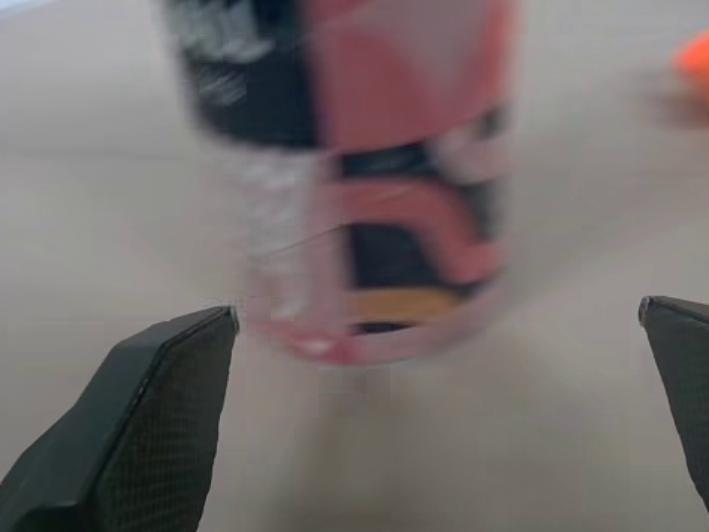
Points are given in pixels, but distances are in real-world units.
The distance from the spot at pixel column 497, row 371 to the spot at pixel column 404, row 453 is 3.2 cm.
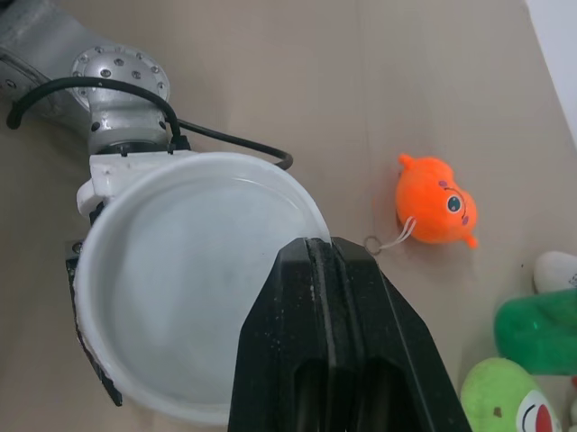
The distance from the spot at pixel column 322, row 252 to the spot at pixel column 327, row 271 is 1.1 cm.
